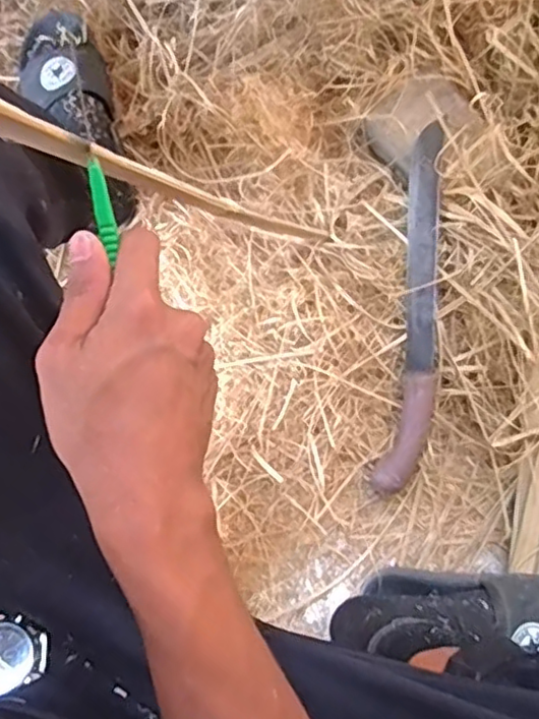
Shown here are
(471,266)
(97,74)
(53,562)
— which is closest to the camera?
(53,562)

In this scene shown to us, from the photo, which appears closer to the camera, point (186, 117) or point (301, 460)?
point (301, 460)

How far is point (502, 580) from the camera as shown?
61.7 cm

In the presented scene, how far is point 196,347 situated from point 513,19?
640mm

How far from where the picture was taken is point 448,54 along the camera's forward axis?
736mm

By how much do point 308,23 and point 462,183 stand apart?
0.283 metres

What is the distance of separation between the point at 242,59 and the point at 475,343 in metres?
0.462

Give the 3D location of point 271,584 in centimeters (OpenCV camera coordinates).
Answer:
(0.2, 24.5, 68.5)

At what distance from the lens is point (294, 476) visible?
2.275ft

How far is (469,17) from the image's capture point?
0.735 m

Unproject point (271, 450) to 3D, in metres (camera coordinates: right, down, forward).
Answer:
(0.002, 0.100, 0.697)

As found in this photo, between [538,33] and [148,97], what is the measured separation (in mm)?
453

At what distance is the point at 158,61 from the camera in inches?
30.49

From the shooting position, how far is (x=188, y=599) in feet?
0.863

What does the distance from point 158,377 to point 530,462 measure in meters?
0.512

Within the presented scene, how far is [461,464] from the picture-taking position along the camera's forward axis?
0.694 m

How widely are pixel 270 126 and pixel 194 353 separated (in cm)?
49.6

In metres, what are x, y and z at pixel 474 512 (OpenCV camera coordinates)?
(0.227, 0.169, 0.689)

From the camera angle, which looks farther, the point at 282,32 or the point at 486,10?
the point at 282,32

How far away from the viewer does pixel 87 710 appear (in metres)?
0.335

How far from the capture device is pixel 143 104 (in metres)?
0.772

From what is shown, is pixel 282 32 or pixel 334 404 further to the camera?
pixel 282 32

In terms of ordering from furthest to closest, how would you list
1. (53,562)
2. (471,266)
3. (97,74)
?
(97,74) > (471,266) > (53,562)
